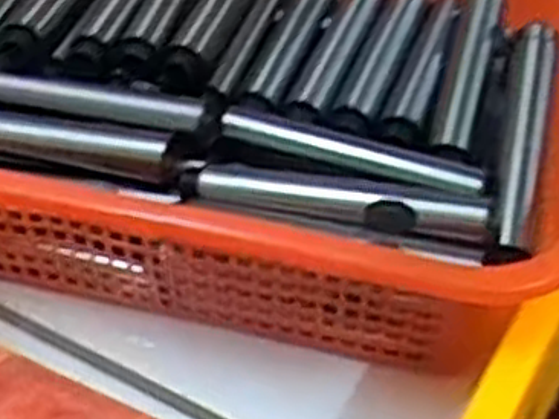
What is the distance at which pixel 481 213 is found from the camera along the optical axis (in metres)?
0.477

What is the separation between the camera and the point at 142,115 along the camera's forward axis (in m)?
0.540

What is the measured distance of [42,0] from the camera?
24.32 inches

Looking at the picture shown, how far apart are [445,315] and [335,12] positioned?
24.8 centimetres

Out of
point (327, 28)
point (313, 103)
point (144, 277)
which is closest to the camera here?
point (144, 277)

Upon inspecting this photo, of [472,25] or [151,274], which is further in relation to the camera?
[472,25]

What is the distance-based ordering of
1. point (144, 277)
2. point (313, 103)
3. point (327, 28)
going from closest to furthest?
point (144, 277)
point (313, 103)
point (327, 28)

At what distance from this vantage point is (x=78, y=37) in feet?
1.916

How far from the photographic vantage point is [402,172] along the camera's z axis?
52.0 cm

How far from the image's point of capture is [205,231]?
475 millimetres

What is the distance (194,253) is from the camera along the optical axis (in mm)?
486

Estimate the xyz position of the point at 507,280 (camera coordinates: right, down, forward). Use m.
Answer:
(0.098, 0.031, 0.447)

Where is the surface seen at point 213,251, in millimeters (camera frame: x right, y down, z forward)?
(-32, 20, 481)

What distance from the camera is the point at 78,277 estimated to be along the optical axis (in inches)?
20.91

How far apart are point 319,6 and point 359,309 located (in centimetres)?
24.0

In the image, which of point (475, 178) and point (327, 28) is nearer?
point (475, 178)

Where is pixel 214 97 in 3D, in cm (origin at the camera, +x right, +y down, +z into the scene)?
(-3.6, -6.2, 55.8)

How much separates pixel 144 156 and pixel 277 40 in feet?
0.470

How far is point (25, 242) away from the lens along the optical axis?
51.8cm

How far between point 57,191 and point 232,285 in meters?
0.097

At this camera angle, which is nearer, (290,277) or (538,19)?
(290,277)

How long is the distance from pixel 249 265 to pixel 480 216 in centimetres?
10.9

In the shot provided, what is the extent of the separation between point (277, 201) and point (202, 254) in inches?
1.91
